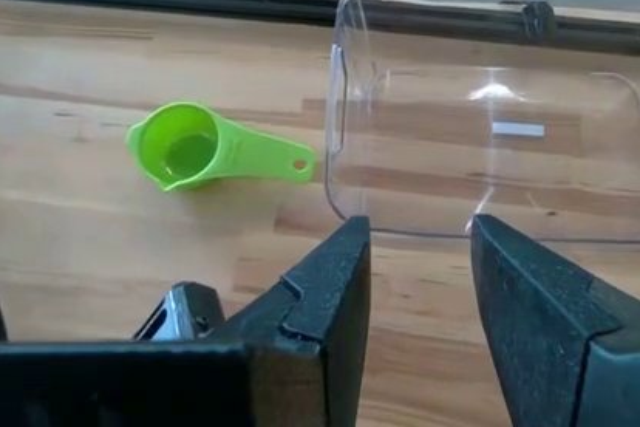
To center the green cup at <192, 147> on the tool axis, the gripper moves 16.2 centimetres to the left and 8.5 centimetres down.
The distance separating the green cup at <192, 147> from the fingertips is 33.7 centimetres.
